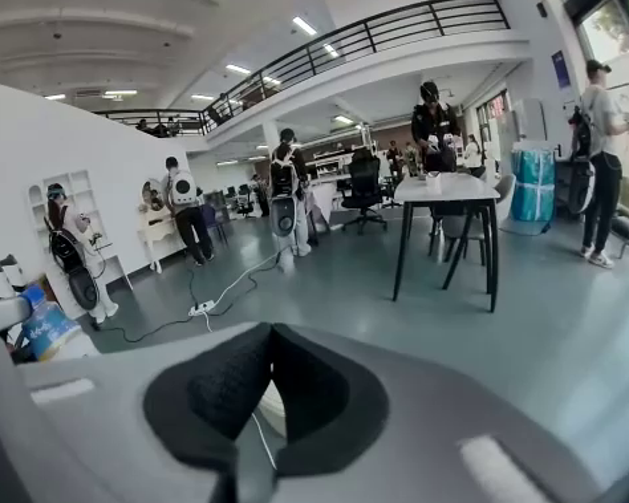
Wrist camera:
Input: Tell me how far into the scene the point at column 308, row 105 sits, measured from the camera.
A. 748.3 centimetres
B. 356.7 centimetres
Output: B
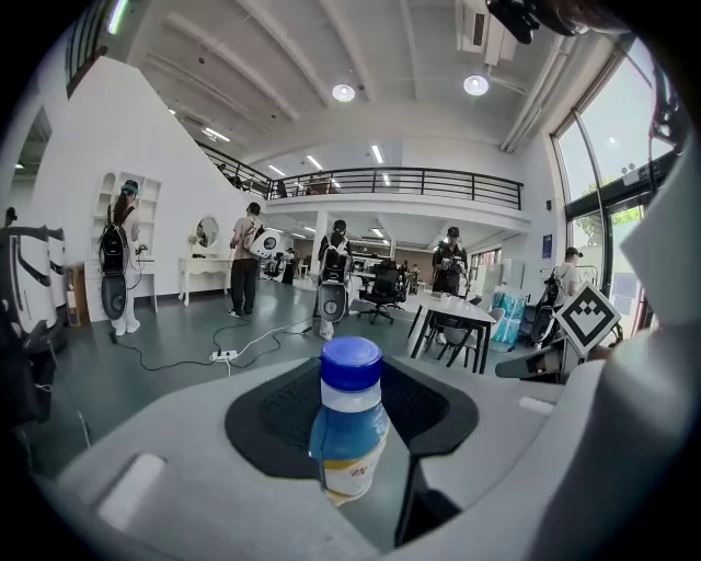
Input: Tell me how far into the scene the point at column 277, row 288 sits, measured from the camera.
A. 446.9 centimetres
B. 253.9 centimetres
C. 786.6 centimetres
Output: A
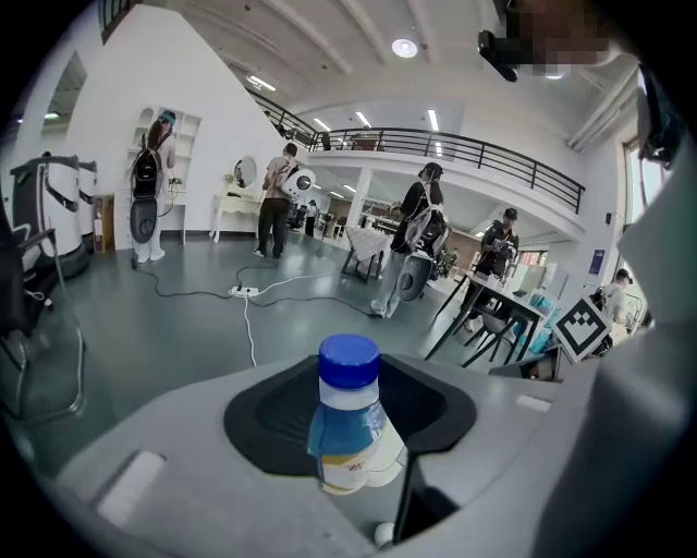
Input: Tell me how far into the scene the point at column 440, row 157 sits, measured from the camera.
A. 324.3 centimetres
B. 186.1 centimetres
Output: A
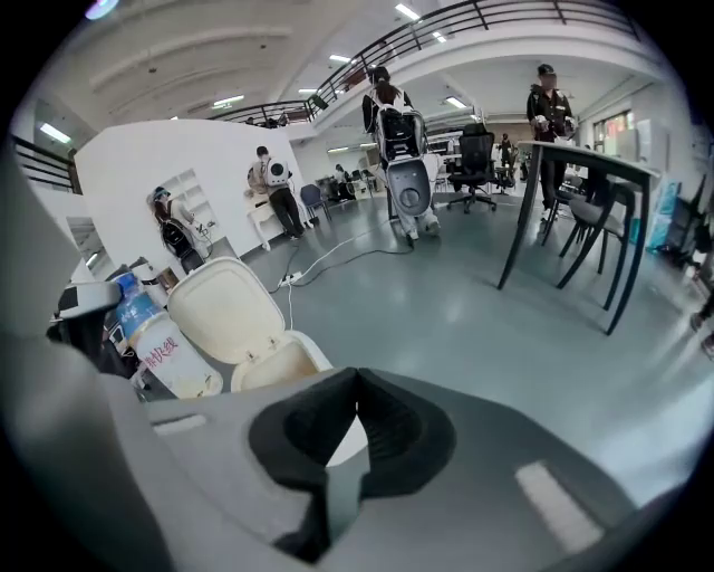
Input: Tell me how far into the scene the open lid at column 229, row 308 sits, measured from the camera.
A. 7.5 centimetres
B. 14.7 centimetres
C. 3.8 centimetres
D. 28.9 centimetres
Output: D
